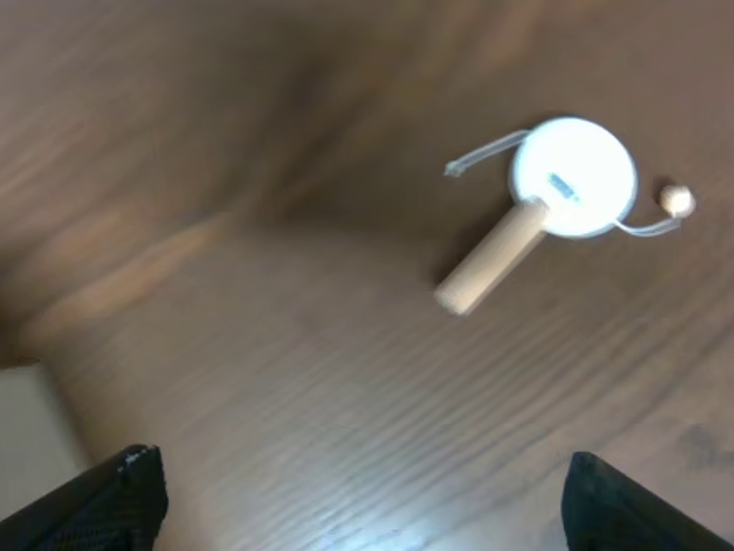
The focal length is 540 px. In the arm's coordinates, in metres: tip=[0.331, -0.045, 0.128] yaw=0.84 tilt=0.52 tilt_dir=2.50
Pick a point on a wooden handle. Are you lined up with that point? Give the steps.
Wooden handle: at (518, 232)
Spot straight below the gripper: (375, 403)
Offset right in the image ≈ 0.060 m
Offset up in the image ≈ 0.074 m
Image right, in the arm's axes = (cos(yaw), sin(yaw)) = (cos(0.84), sin(0.84)) = (0.667, 0.745)
Image up, in the arm's axes = (-sin(yaw), cos(yaw)) = (-0.745, 0.667)
Move = offset right * image right + offset up * image up = 0.060 * (0.667, 0.745) + 0.074 * (-0.745, 0.667) = (-0.015, 0.094) m
Target = tip + move = (0.331, -0.045) + (-0.015, 0.094) = (0.316, 0.049) m
Distance to move = sqrt((-0.015)^2 + 0.094^2) = 0.095 m
Lined up (within 0.02 m)? 0.095 >= 0.02, so no
